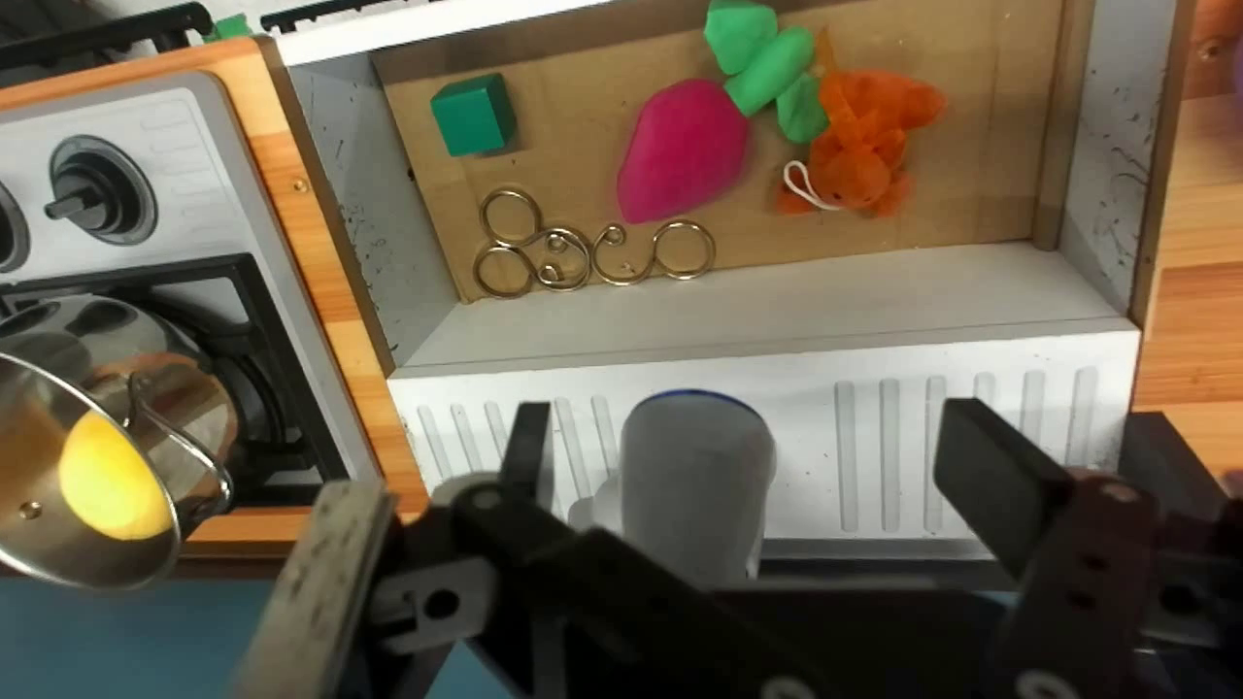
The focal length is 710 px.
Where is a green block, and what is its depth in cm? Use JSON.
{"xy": [474, 115], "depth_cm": 35.8}
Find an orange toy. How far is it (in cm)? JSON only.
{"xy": [864, 135], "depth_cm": 32.0}
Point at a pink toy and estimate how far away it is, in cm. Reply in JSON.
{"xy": [685, 150], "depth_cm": 33.6}
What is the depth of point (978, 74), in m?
0.327
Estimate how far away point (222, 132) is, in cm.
31.0
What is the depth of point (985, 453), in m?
0.142
